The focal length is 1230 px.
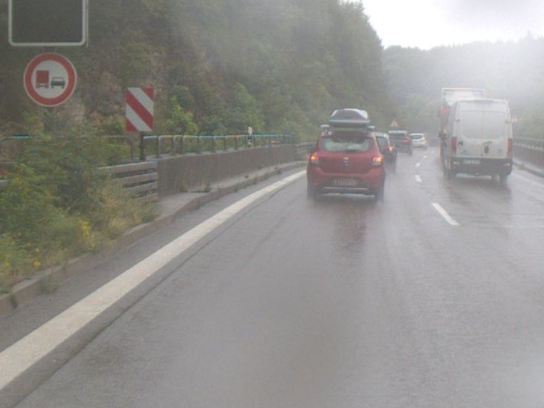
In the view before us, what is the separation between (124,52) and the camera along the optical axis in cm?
1793

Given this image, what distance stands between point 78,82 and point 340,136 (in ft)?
30.2

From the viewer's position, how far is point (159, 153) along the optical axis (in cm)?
1802

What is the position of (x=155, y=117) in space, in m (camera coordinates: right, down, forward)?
(-2.08, -1.49, 22.18)

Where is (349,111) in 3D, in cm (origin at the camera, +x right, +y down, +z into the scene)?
(165, -188, 2593)

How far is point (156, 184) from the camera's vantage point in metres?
18.1

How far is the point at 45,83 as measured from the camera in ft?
58.7

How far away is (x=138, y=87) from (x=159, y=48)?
421cm

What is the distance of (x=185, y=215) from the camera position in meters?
18.1

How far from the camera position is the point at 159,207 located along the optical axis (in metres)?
18.3

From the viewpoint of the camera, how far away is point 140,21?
17.9 m

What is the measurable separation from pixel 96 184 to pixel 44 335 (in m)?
8.78

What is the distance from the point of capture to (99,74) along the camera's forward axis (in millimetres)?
17953

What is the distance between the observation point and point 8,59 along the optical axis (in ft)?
58.3

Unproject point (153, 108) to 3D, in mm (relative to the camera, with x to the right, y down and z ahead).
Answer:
(-2112, -1643, 22205)

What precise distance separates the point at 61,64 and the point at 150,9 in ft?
4.84
